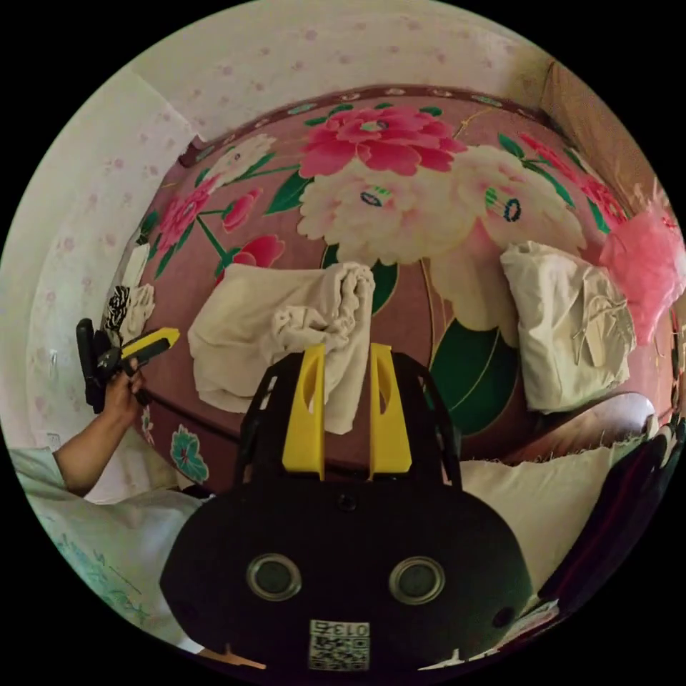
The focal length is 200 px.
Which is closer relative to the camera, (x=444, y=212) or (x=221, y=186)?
(x=444, y=212)

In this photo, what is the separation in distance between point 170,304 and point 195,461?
1.689ft

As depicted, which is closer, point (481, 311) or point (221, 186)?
point (481, 311)

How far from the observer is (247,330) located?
0.344 m

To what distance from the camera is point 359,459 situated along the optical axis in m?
0.293

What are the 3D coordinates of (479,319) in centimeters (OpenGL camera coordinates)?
(21.8, 4.8, -27.7)

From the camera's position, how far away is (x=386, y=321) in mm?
318

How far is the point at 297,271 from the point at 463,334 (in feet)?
1.010

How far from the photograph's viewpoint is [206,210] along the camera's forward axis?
1.858 ft

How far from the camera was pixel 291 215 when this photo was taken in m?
0.424

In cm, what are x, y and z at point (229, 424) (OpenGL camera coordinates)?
(-24.2, -16.0, -36.4)

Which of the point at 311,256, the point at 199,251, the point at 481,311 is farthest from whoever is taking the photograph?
the point at 199,251

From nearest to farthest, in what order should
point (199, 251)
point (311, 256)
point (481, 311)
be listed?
point (481, 311) → point (311, 256) → point (199, 251)

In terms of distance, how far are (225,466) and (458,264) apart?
2.065 ft

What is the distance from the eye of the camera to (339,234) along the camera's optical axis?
0.375 m

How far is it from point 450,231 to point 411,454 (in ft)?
1.339

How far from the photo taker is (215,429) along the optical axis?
37.5cm

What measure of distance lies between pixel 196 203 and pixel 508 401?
49.76 inches

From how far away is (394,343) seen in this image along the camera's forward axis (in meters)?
0.307

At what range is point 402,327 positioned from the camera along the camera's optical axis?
1.015 feet

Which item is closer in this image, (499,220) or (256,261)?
(499,220)

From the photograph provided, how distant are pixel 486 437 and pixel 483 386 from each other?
0.082 m

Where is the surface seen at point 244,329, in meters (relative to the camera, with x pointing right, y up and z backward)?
(-0.187, 0.036, -0.343)
